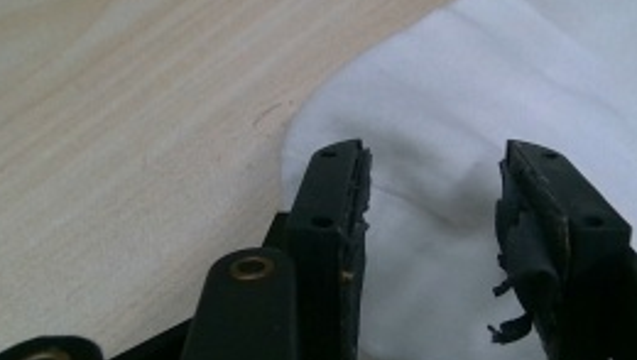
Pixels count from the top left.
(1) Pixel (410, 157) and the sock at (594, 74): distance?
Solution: 76 mm
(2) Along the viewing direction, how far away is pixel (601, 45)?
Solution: 148 mm
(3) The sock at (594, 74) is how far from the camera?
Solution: 142 mm
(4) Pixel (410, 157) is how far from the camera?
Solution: 105 mm
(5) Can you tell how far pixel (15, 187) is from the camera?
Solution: 134 mm
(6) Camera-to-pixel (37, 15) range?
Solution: 154 mm
